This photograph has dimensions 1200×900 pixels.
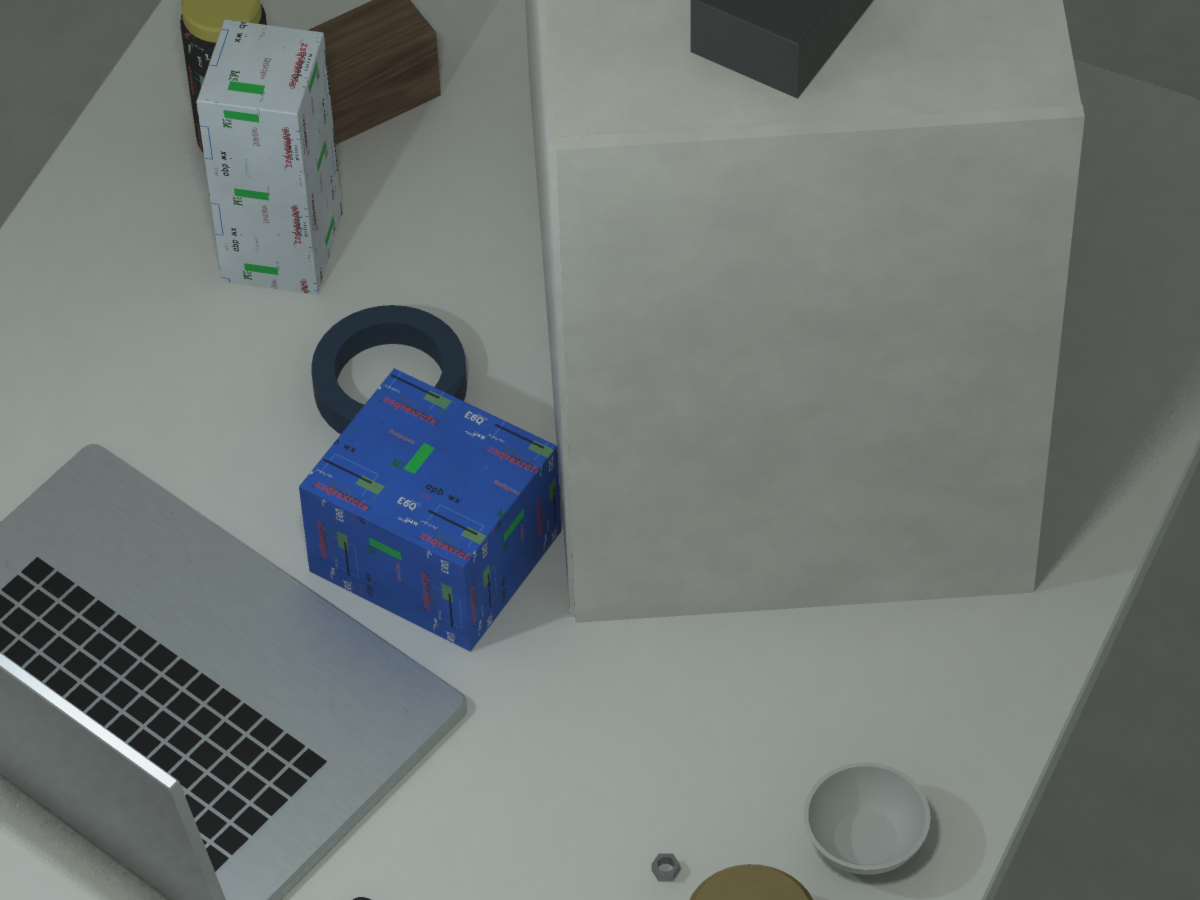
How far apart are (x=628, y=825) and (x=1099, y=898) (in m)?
1.019

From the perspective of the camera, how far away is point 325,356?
9.796 ft

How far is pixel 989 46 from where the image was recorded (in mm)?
2533

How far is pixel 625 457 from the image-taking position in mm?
2731

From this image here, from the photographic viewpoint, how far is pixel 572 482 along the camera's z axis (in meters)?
2.749

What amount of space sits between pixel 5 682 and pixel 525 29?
2.644 feet

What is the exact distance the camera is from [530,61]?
3.037 m

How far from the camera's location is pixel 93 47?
4321mm

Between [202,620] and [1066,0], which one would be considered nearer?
[202,620]

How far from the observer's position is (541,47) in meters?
2.552

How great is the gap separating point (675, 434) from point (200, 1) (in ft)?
1.791

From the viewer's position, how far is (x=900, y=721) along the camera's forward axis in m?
2.822

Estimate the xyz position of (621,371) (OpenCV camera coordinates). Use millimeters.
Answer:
(13, -49, 2660)

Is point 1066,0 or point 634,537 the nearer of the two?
point 634,537

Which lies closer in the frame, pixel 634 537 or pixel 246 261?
pixel 634 537

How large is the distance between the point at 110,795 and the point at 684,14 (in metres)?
0.598

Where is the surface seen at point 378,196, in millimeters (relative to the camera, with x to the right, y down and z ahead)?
(-161, -184, 3105)
